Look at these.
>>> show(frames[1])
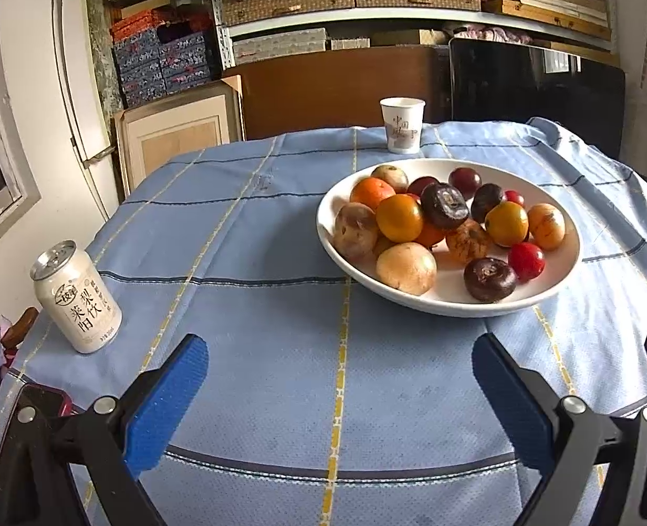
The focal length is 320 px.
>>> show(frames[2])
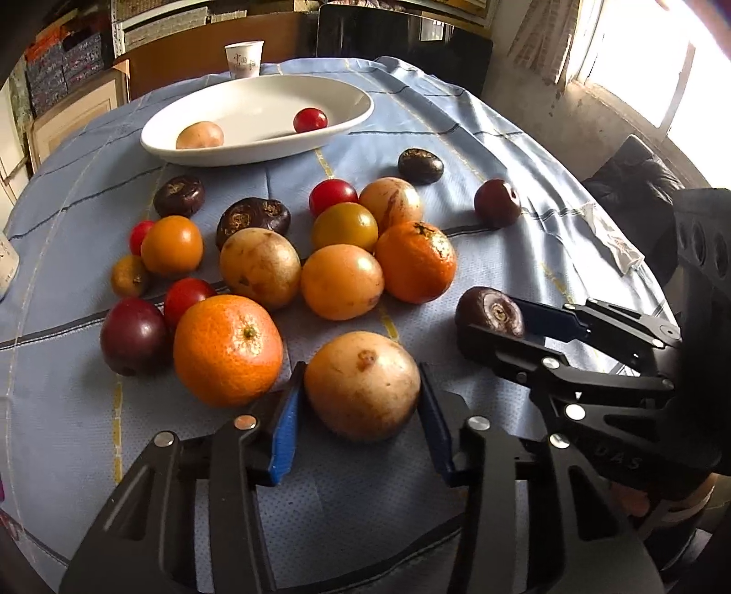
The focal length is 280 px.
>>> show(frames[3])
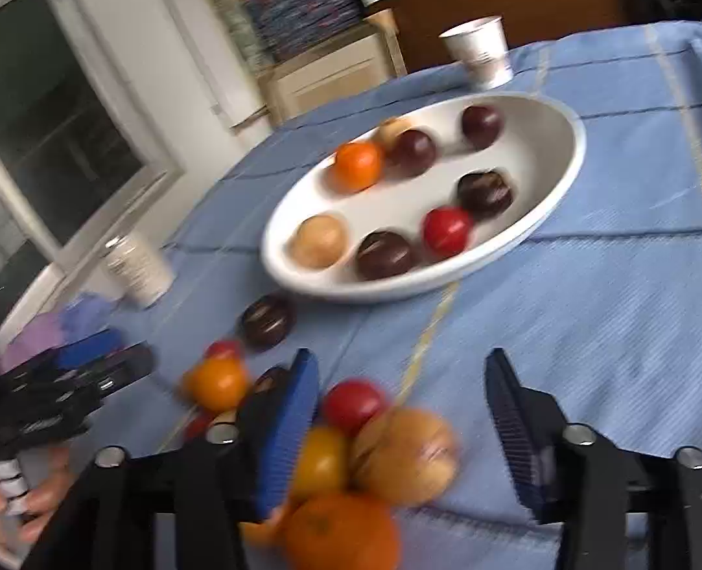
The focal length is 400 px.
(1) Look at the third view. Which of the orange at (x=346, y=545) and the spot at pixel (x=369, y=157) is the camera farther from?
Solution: the spot at pixel (x=369, y=157)
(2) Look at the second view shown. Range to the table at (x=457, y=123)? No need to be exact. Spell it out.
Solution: thirty centimetres
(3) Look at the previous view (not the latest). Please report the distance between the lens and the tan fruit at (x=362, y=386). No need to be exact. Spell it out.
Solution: nine centimetres
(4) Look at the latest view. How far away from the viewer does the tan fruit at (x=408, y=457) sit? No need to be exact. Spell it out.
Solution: fourteen centimetres
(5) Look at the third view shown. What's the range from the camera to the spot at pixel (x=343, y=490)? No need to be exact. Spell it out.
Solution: fifteen centimetres
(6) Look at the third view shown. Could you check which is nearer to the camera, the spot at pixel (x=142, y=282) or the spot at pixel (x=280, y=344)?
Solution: the spot at pixel (x=280, y=344)
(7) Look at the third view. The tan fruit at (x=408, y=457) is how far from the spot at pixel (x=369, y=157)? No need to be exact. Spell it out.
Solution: twenty-seven centimetres
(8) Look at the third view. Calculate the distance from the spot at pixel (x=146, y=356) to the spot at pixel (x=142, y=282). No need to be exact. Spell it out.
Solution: twenty-six centimetres
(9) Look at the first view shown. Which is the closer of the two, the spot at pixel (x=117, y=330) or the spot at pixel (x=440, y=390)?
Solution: the spot at pixel (x=440, y=390)
